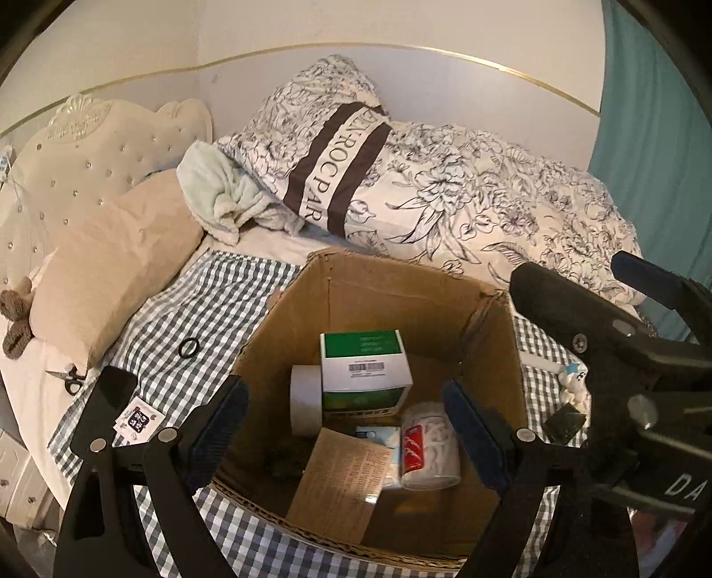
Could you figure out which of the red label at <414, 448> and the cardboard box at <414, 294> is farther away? the cardboard box
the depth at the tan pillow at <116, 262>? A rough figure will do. ~37 cm
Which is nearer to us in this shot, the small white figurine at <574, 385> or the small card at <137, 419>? the small card
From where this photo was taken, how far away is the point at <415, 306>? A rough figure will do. ~33 cm
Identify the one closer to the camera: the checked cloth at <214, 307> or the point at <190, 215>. the checked cloth at <214, 307>
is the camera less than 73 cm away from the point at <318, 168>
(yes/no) yes
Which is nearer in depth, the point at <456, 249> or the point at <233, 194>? the point at <456, 249>
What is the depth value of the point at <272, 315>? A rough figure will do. ~24 cm
